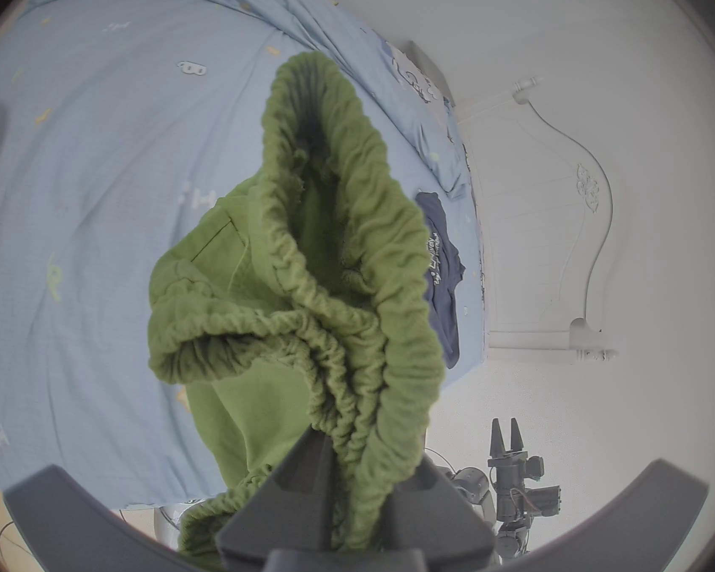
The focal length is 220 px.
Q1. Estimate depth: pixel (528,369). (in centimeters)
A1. I'd estimate 79.7 centimeters.

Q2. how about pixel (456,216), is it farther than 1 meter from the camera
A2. No.

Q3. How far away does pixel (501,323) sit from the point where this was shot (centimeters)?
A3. Roughly 91.7 centimeters.

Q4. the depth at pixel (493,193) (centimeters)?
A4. It's 96.0 centimeters away.

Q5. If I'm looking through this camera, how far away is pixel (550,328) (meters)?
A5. Roughly 0.749 meters.

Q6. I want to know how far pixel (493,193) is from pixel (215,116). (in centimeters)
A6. That's roughly 117.0 centimeters.

